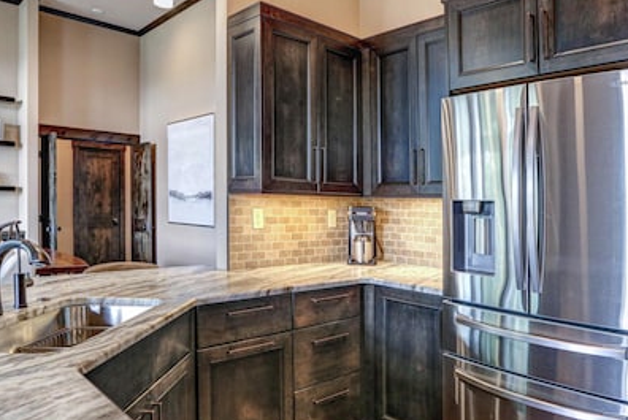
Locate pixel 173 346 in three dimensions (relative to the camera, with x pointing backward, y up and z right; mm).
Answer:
(-1919, -549, -565)

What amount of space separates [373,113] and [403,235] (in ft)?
2.91

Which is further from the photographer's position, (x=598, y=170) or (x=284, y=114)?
(x=284, y=114)

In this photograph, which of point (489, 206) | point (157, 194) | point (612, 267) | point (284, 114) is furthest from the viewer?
point (157, 194)

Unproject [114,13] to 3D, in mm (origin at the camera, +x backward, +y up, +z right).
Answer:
(-6276, 2542, -2584)

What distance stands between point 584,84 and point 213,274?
2038 mm

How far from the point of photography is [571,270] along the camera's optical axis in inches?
75.7

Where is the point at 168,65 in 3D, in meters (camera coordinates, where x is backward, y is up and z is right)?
(-6.36, 1.89, -1.91)

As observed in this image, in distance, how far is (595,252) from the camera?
6.14ft

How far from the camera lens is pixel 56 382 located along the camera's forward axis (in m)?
1.05

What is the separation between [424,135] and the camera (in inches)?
119

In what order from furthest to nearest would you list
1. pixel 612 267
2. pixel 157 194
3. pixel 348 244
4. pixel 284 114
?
pixel 157 194 > pixel 348 244 > pixel 284 114 > pixel 612 267

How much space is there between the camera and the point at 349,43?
3299mm

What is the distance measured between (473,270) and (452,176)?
0.44 m

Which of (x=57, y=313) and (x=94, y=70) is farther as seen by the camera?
(x=94, y=70)

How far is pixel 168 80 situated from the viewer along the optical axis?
635 cm

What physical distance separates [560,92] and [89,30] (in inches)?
249

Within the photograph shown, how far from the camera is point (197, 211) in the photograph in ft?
18.5

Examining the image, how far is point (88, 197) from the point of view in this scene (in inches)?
256

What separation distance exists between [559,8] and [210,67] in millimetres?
4218

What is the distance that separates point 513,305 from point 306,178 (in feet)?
4.75

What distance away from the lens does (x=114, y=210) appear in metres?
6.77

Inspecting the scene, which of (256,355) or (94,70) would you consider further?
(94,70)
